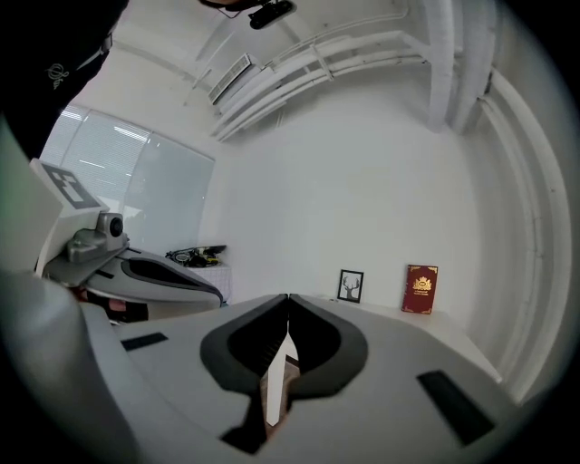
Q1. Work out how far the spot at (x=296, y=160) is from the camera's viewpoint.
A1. It's about 47.4 inches away.

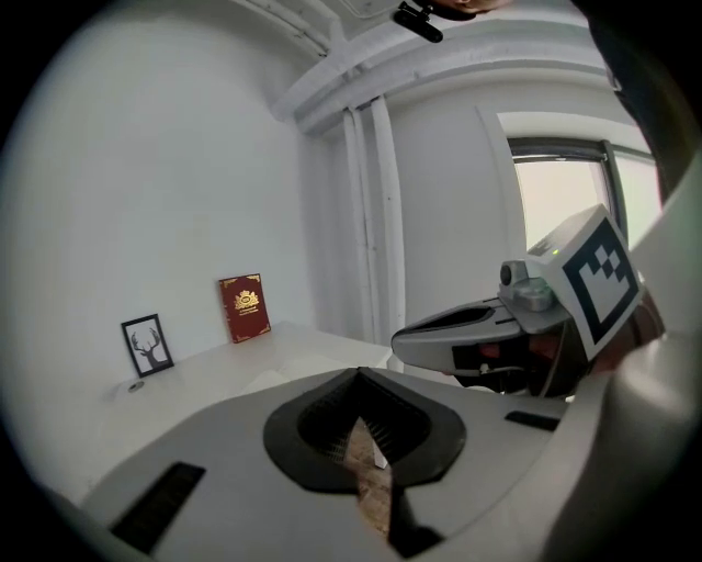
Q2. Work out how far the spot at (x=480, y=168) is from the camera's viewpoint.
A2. It's about 24.2 inches away.

